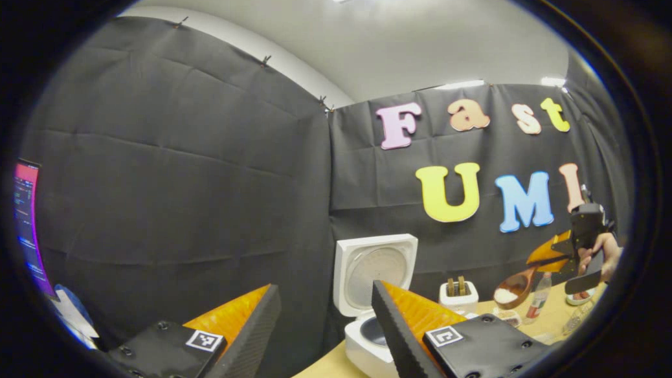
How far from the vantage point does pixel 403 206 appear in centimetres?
103.0

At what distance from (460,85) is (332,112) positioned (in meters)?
0.973

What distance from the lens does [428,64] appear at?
2.078 metres

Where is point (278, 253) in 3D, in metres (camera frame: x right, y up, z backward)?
(-0.259, -0.334, -0.872)

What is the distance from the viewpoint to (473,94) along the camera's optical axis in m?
0.984

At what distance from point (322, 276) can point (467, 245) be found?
818 millimetres

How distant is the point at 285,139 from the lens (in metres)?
1.022

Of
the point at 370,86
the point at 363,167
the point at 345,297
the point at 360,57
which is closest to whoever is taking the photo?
the point at 345,297

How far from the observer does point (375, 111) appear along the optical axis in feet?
4.190

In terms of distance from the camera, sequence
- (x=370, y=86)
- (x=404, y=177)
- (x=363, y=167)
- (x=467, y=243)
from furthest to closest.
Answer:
(x=370, y=86) > (x=363, y=167) > (x=404, y=177) > (x=467, y=243)

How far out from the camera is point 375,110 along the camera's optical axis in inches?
50.58

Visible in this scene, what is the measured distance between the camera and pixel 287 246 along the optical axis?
0.925 m

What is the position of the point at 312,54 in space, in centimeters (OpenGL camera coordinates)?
(-27.3, 197.3, -212.2)

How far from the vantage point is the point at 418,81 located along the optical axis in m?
2.518

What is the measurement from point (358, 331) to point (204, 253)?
0.557 m

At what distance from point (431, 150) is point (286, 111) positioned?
842 millimetres

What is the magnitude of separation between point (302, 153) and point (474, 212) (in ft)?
3.245

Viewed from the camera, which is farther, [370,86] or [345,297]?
[370,86]

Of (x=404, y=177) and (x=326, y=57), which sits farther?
(x=326, y=57)

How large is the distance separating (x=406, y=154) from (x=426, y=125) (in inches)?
9.83

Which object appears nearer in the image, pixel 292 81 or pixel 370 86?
pixel 292 81

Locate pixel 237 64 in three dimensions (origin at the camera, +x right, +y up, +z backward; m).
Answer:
(-0.460, 0.691, -0.741)

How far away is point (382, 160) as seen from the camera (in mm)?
1161
